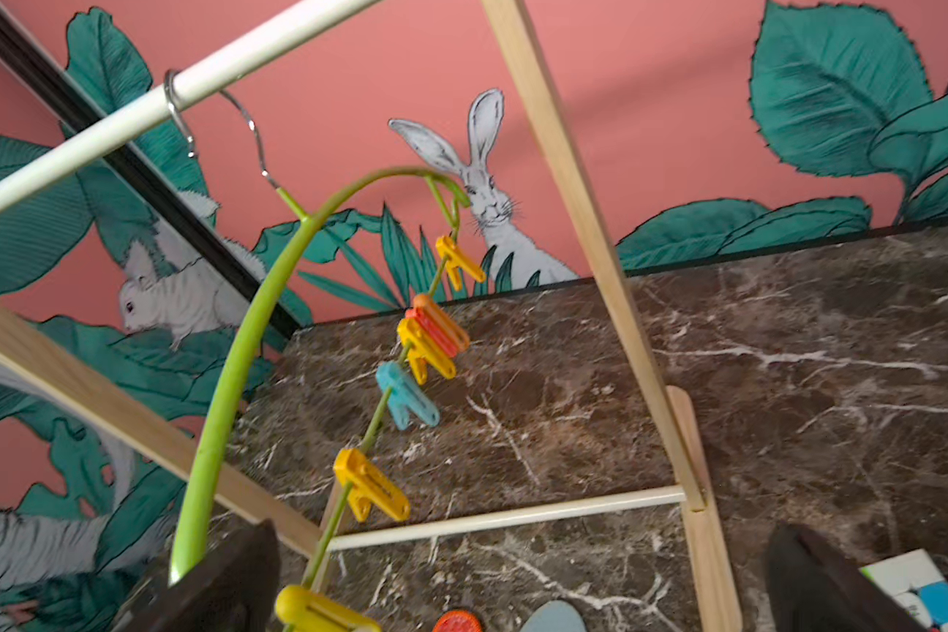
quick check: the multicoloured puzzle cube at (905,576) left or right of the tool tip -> Right
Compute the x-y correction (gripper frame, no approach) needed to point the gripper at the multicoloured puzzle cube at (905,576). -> Right: 24.7 centimetres, down: 21.6 centimetres
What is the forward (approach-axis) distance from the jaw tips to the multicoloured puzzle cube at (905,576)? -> Roughly 13.8 centimetres
